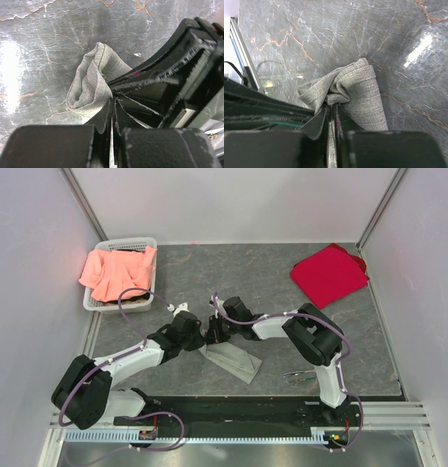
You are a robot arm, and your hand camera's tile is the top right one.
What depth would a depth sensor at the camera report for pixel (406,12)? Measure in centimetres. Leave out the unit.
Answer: 10.2
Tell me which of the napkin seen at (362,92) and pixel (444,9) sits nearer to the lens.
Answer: pixel (444,9)
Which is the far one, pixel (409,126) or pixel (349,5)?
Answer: pixel (349,5)
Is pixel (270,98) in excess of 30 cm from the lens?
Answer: Nope
